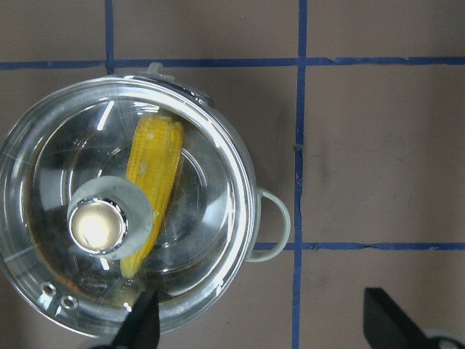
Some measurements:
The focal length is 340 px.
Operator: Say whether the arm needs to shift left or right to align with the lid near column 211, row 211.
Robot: Left
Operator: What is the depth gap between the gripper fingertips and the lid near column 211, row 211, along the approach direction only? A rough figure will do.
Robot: 24 cm
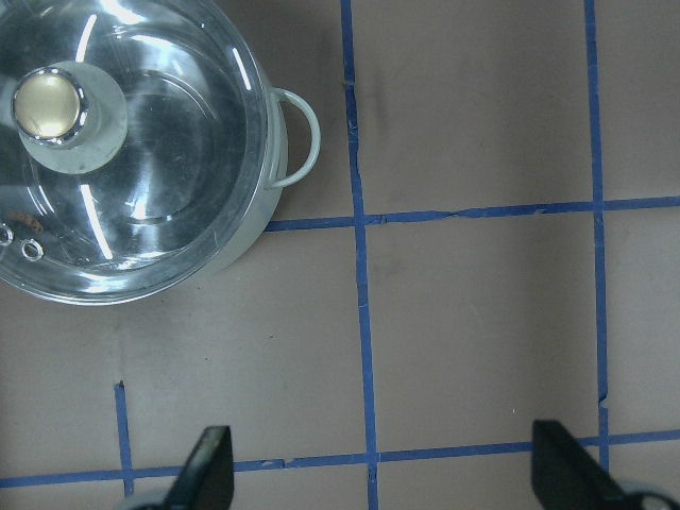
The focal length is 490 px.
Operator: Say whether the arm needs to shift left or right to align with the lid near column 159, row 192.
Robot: Left
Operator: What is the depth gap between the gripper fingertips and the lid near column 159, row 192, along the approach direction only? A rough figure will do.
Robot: 24 cm
